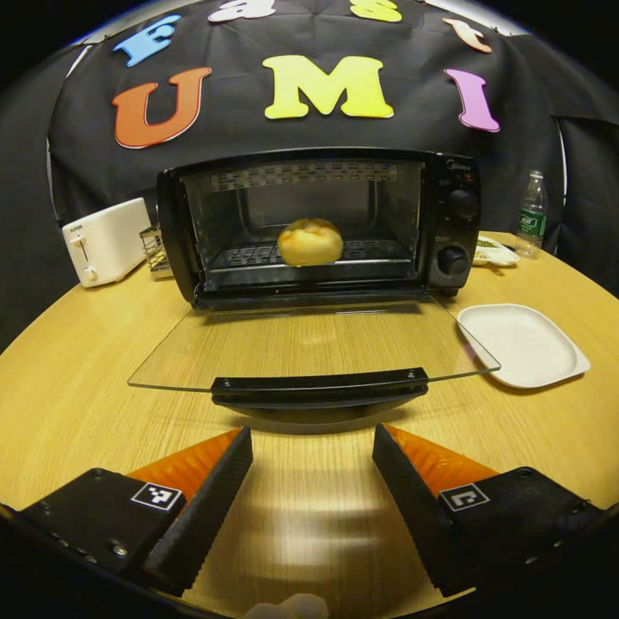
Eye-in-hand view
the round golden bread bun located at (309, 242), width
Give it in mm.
65 millimetres.
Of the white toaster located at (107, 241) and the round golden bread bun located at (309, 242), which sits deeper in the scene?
The white toaster.
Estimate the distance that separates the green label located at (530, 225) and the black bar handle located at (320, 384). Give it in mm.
519 millimetres.
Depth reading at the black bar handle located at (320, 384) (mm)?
155 millimetres.
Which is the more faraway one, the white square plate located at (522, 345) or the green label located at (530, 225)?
The green label.
